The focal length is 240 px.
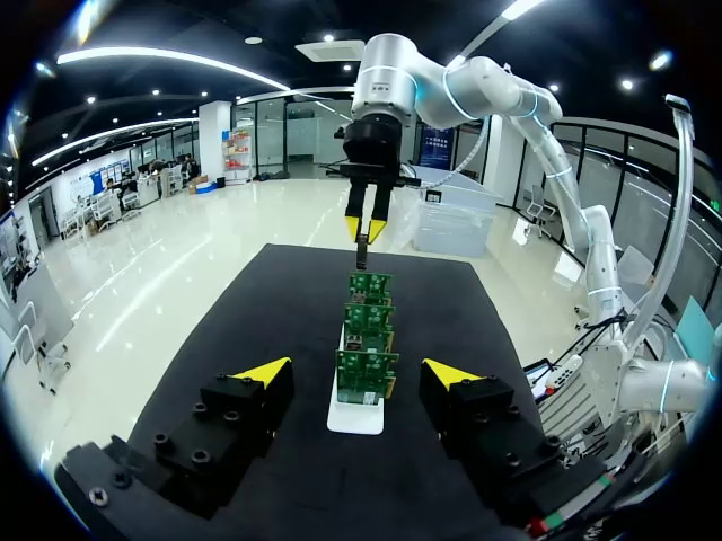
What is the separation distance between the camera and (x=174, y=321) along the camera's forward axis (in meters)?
1.35

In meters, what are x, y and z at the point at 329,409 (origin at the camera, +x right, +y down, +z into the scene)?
(-0.049, 0.199, 0.307)

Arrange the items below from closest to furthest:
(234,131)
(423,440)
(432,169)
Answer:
1. (423,440)
2. (432,169)
3. (234,131)

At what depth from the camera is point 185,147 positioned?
15.257 feet

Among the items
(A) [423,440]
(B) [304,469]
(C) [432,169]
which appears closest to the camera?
(B) [304,469]

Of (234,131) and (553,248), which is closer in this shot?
(553,248)

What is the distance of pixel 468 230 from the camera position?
228.1cm

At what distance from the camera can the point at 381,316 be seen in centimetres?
30.5

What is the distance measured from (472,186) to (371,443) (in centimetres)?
262.7

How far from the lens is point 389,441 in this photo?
274mm

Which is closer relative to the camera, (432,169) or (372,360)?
(372,360)

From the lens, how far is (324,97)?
4534 mm

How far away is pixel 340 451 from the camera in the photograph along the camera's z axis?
0.842ft

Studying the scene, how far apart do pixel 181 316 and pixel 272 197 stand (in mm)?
3282

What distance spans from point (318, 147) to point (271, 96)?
1.96m

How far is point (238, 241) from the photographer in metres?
2.53

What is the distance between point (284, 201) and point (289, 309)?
3943mm

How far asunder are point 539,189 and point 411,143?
2.92 m

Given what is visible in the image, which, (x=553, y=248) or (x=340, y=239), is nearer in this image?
(x=340, y=239)

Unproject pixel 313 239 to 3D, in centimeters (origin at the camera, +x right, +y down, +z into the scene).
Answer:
(-56.7, -39.5, 262.6)

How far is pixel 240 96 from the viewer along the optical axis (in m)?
4.14

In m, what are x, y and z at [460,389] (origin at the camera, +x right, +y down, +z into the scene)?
(0.039, 0.045, 0.080)

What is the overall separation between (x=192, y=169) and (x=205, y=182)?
93.0 centimetres
